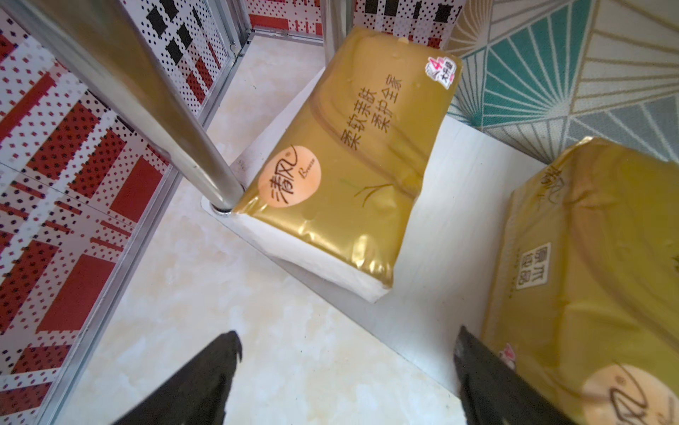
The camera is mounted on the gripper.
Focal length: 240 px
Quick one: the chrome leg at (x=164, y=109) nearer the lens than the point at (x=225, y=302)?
yes
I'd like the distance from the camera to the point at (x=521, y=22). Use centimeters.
approximately 16.7 cm
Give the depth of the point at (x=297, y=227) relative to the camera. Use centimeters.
approximately 10.7 cm
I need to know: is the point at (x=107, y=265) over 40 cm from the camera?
no
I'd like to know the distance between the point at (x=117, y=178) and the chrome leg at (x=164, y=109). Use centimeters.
approximately 23.2 cm
